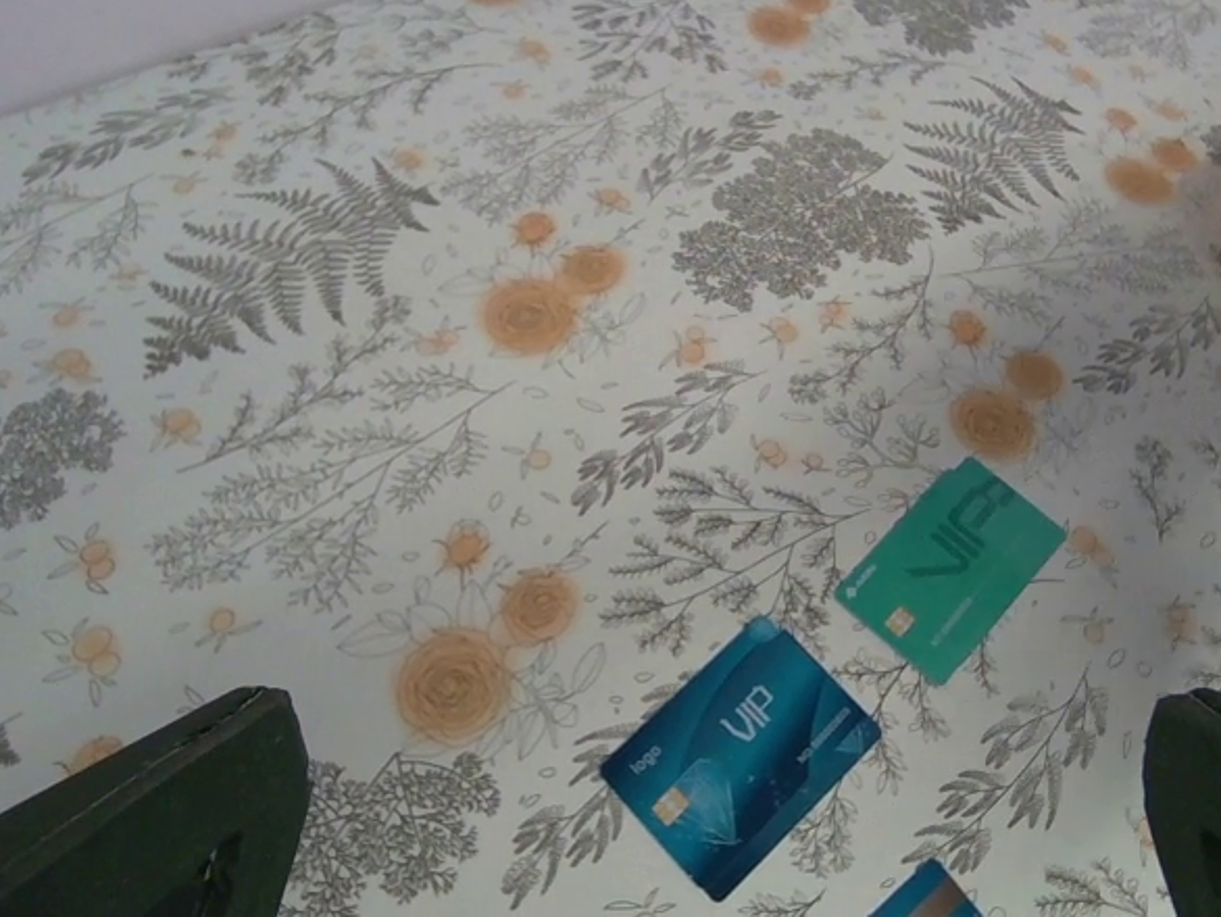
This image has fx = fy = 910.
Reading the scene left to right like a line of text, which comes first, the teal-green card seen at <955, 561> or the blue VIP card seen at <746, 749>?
the blue VIP card
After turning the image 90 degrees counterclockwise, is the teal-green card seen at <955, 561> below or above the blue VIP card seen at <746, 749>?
above
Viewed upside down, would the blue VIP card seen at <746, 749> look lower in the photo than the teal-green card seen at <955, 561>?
no
